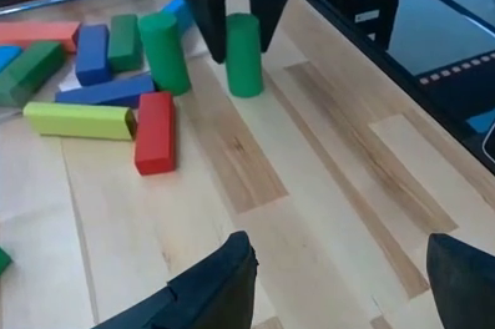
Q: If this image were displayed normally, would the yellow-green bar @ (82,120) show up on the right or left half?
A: Left.
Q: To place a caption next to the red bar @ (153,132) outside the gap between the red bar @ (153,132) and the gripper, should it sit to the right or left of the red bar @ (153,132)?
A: Left.
